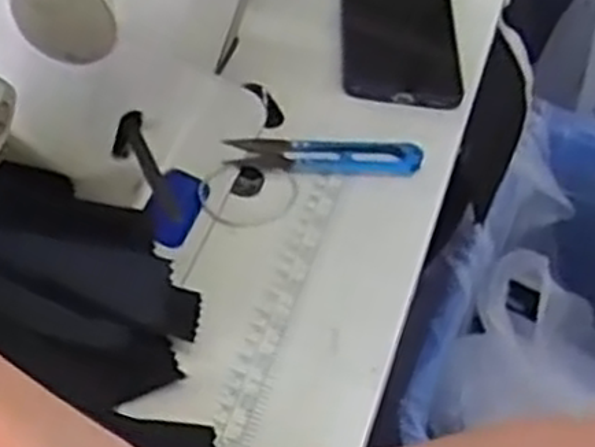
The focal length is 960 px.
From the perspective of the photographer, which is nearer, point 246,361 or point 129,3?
point 129,3

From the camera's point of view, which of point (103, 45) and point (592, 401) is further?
point (592, 401)

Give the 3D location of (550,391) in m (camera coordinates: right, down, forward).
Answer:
(0.195, 0.130, 0.764)

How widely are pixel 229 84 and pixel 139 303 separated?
0.221 metres

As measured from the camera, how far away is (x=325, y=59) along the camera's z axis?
0.666 meters

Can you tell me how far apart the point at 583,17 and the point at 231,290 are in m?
0.800

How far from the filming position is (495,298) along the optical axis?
0.763 m

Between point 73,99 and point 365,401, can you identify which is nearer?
point 73,99

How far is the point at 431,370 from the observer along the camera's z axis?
735 mm

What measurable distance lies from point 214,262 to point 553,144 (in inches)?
21.45

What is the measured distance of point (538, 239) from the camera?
985 millimetres

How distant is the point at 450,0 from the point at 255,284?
35.7 cm

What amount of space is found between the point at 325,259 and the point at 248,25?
211 millimetres

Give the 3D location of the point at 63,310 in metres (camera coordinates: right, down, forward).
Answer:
(-0.107, 0.040, 0.435)

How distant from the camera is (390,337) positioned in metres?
0.514

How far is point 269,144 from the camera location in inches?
23.38

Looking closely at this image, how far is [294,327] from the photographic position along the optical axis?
1.667 ft

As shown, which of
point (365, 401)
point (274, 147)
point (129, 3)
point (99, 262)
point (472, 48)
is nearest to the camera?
point (129, 3)

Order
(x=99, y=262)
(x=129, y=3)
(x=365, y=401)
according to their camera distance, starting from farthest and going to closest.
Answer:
(x=365, y=401) > (x=99, y=262) > (x=129, y=3)

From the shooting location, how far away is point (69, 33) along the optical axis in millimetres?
400

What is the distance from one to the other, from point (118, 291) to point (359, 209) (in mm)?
180

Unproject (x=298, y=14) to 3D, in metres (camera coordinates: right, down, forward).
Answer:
(0.000, -0.154, 0.715)

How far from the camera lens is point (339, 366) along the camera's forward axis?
0.499 metres
